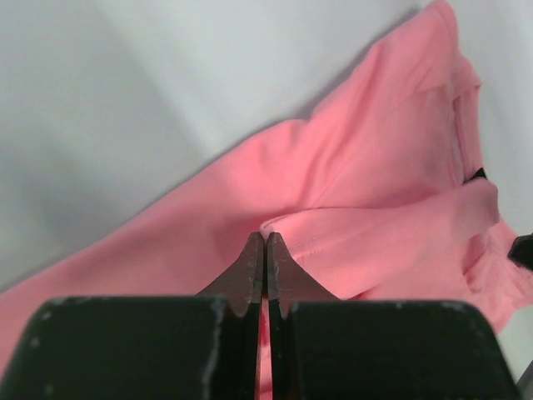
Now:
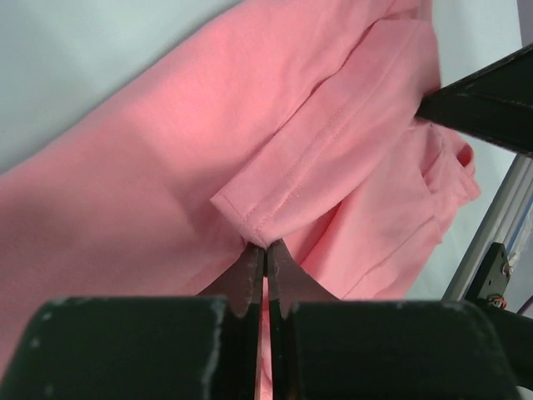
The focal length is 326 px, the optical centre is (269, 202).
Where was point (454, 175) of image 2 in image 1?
[504, 275]
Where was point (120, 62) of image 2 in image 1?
[176, 165]
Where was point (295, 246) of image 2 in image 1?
hidden
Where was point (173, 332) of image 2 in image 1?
on the gripper
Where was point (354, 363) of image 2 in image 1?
on the gripper
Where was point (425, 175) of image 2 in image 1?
[466, 273]
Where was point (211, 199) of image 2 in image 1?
hidden
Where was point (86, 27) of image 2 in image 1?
[155, 142]
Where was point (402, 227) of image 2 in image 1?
hidden
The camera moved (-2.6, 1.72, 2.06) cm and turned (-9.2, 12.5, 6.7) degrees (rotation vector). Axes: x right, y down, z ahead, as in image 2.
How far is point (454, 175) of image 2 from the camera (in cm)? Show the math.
Match in image 1: (504, 275)
Lens distortion: small
Without the rotation = (504, 275) rotated by (9.2, -12.5, -6.7) degrees = (410, 196)
Disparity in x = 410 - 454 = -44 px
Pixels from centre = 410 - 269 = 141 px
Depth = (focal length × move right - pixels from centre × move ahead) / disparity = (326 × (-2.6) - 141 × 2.06) / (-44) = (-847.6 - 290.46) / (-44) = -1138.06 / (-44) = 25.9 cm
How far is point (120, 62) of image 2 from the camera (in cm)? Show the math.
Match in image 1: (176, 165)
Lens distortion: small
Without the rotation = (176, 165) rotated by (9.2, -12.5, -6.7) degrees = (80, 121)
Disparity in y = 121 - 62 = 59 px
Pixels from centre = 121 - 202 = -81 px
Depth = (focal length × move down - pixels from centre × move ahead) / disparity = (326 × 1.72 - (-81) × 2.06) / 59 = (560.72 - (-166.86)) / 59 = 727.58 / 59 = 12.3 cm
